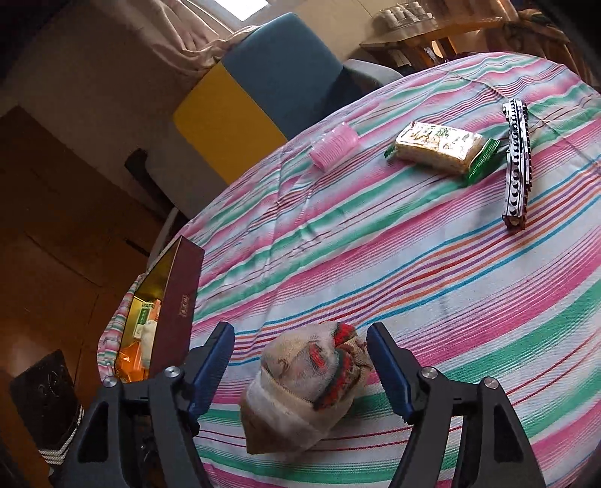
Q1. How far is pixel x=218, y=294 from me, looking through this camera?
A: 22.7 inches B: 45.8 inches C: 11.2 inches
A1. C

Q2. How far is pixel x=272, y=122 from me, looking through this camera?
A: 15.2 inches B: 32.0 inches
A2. B

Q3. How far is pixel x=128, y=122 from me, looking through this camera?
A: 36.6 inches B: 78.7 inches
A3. A

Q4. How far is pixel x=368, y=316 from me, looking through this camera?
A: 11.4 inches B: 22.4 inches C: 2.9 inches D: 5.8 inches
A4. D

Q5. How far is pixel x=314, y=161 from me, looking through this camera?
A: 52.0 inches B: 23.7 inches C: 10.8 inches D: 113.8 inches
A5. C

